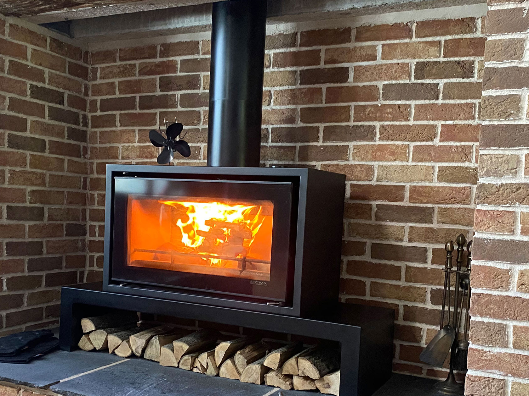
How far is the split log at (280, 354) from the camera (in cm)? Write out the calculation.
Endpoints: (269, 367), (299, 342)
Actual size ≈ 15.4 cm
Apparent size = √((299 - 269)² + (367 - 342)²) = 39 px
Focal length ≈ 570 px
Depth = focal length × actual size / apparent size = 570 × 15.4 / 39 = 225.1 cm
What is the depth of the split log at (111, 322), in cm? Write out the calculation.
Endpoints: (81, 326), (134, 316)
Actual size ≈ 25.3 cm
Apparent size = √((134 - 81)² + (326 - 316)²) = 54 px
Depth = focal length × actual size / apparent size = 570 × 25.3 / 54 = 267.1 cm
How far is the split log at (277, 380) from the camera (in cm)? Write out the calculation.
Endpoints: (264, 375), (292, 382)
Actual size ≈ 11.0 cm
Apparent size = √((292 - 264)² + (382 - 375)²) = 29 px
Depth = focal length × actual size / apparent size = 570 × 11.0 / 29 = 216.2 cm
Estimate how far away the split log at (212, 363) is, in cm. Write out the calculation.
Endpoints: (213, 350), (211, 375)
Actual size ≈ 10.4 cm
Apparent size = √((213 - 211)² + (375 - 350)²) = 25 px
Depth = focal length × actual size / apparent size = 570 × 10.4 / 25 = 237.1 cm
